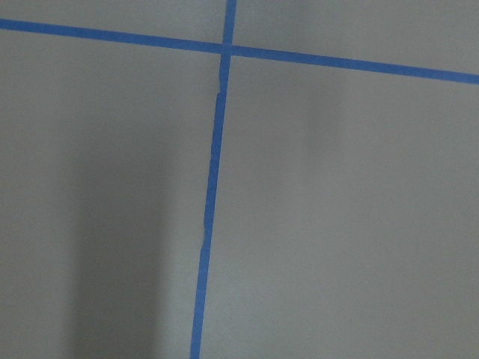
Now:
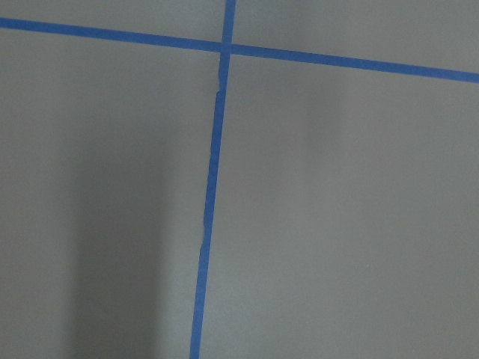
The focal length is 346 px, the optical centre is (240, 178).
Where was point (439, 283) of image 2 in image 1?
[439, 284]
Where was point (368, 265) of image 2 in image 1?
[368, 266]
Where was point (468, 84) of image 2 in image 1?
[468, 85]
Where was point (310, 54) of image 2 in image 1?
[311, 56]
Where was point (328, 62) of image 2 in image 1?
[328, 63]
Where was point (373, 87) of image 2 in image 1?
[373, 88]
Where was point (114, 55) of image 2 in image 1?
[114, 57]
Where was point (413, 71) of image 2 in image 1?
[413, 72]
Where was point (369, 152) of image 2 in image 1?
[369, 153]
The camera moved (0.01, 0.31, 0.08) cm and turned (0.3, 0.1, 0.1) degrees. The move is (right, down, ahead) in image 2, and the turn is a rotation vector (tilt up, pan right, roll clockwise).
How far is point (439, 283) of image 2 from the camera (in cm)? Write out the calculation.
In image 1: (439, 284)
Lens distortion: small
With the camera's turn undone = (439, 284) rotated by (-0.3, -0.1, -0.1) degrees = (439, 286)
Shift in y = 286 - 283 = 3 px, too small to triangulate
Estimated depth ≈ 37.1 cm
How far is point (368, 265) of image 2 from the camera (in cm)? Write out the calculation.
In image 1: (368, 266)
Lens distortion: small
With the camera's turn undone = (368, 266) rotated by (-0.3, -0.1, -0.1) degrees = (368, 268)
Shift in y = 268 - 265 = 3 px, too small to triangulate
Estimated depth ≈ 36.6 cm
